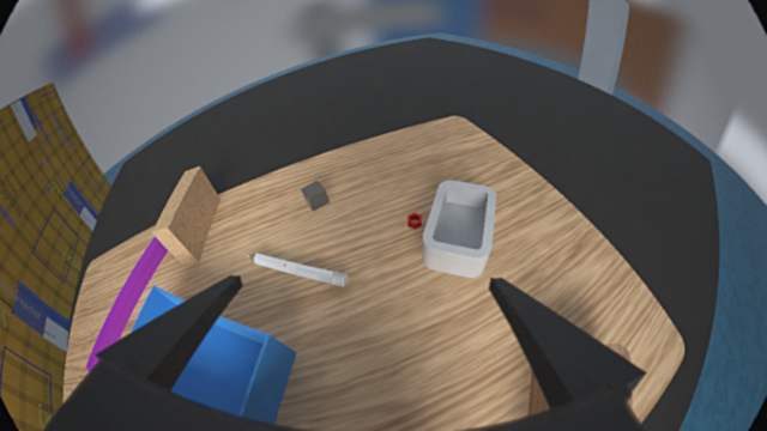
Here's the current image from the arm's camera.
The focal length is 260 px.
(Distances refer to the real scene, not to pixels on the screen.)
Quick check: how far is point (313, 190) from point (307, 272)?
8.7 centimeters

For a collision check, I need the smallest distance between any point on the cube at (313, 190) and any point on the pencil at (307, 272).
6.3 centimeters

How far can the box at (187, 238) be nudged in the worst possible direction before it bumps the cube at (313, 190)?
12.4 centimeters

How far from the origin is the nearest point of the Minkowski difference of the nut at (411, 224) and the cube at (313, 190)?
8.3 centimeters

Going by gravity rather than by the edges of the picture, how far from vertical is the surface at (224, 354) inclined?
90 degrees

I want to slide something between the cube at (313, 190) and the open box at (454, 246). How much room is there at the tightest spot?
10.7 centimeters

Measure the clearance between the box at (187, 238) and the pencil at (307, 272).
6.8 centimeters

